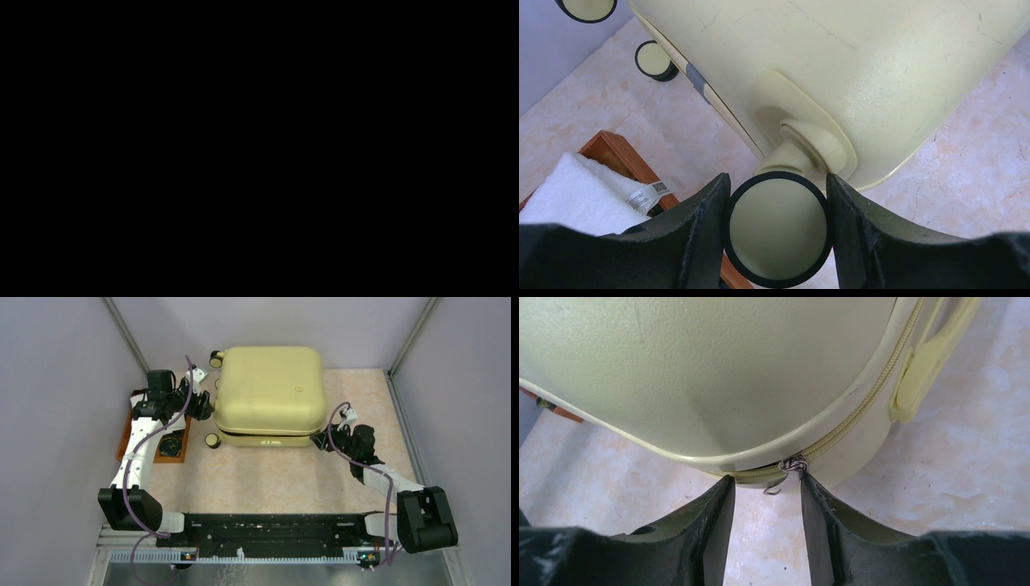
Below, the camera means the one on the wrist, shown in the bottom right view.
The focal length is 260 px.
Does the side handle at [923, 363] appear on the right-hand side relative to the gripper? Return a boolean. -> True
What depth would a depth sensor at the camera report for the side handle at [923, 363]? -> 14.8 centimeters
